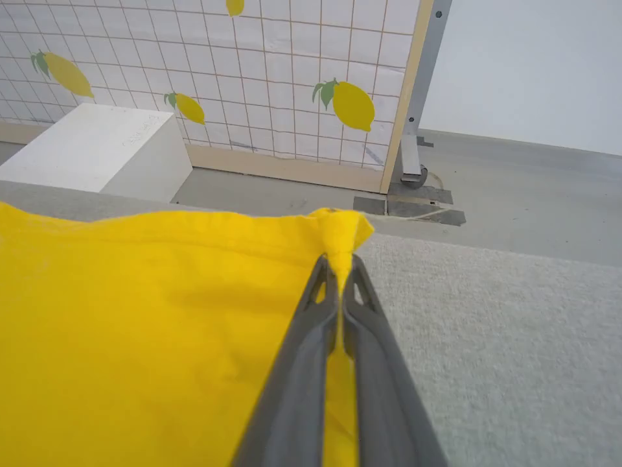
The nearer to the camera, of the point at (x=518, y=320) and the point at (x=575, y=250), is the point at (x=518, y=320).
The nearer to the camera, of the point at (x=609, y=174) and the point at (x=337, y=131), is the point at (x=337, y=131).
The estimated depth of the point at (x=102, y=26) from the camera is 582 millimetres.
From the point at (x=337, y=131) to the point at (x=609, y=174) it is 744 millimetres.
In this image, the depth of the point at (x=146, y=29) is roughly 572 millimetres.
From the look of it, the point at (x=587, y=82) is 635 millimetres from the camera.
